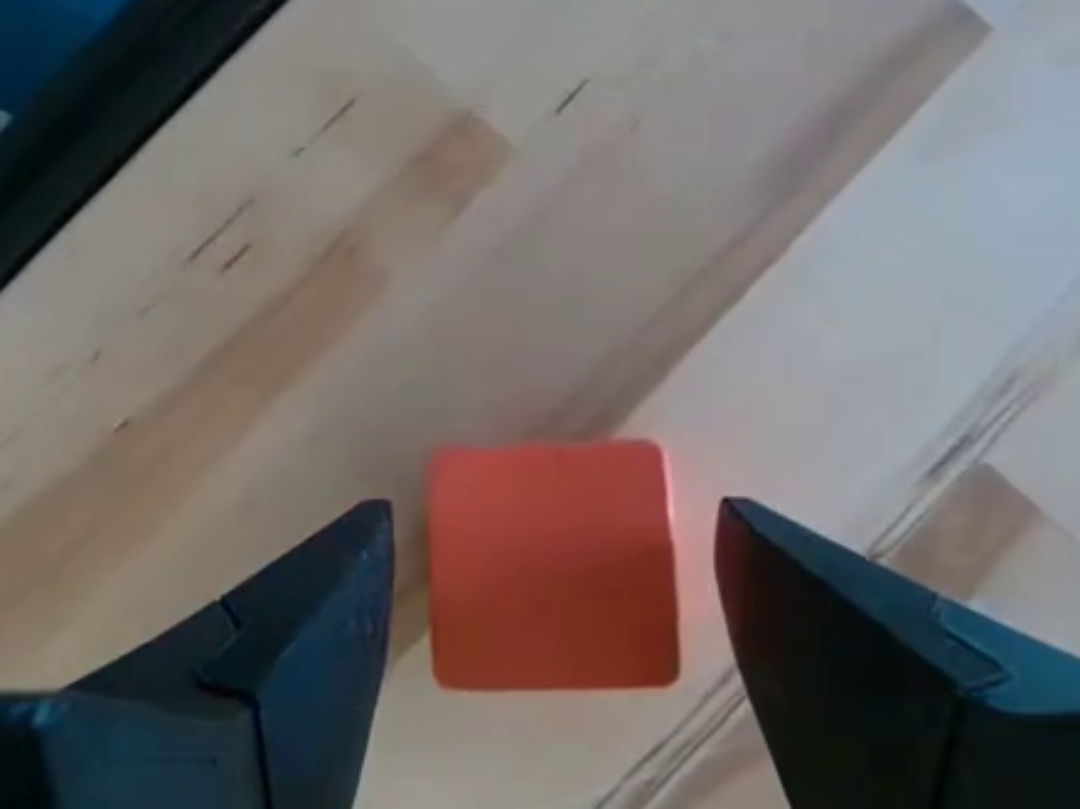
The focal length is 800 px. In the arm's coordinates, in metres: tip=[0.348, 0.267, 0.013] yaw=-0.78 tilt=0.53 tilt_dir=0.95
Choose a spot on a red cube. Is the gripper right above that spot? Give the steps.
Red cube: pixel (552, 561)
Spot straight below the gripper: (563, 532)
Gap right in the picture ≈ -0.002 m
Gap up in the picture ≈ -0.004 m
Picture right, in the arm's axes = (cos(yaw), sin(yaw)) = (cos(-0.78), sin(-0.78)) = (0.711, -0.703)
Picture up, in the arm's axes = (-sin(yaw), cos(yaw)) = (0.703, 0.711)
Move = gap right * picture right + gap up * picture up = -0.002 * (0.711, -0.703) + (-0.004) * (0.703, 0.711) = (-0.004, -0.001) m
New position = tip + move = (0.348, 0.267) + (-0.004, -0.001) = (0.344, 0.266) m
Distance to move = sqrt((-0.004)^2 + (-0.001)^2) = 0.004 m
Lined up (within 0.02 m)? 0.004 < 0.02, so yes
